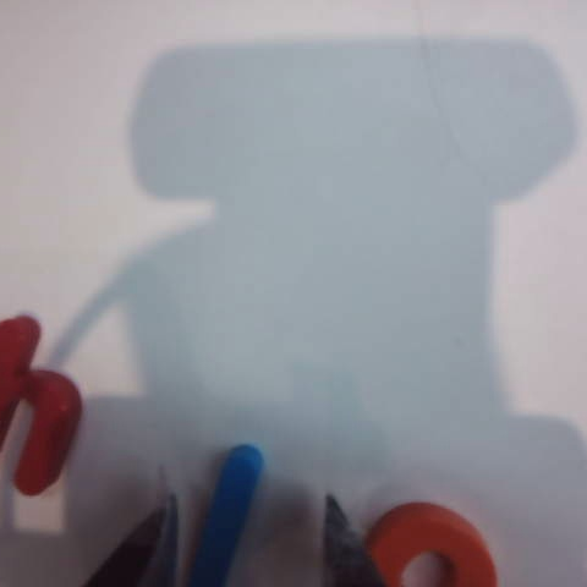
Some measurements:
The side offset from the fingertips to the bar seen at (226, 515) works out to 0.005 metres left.
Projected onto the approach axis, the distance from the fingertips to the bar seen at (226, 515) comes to 0.005 metres.
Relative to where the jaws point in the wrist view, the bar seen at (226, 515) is 0.009 metres down.
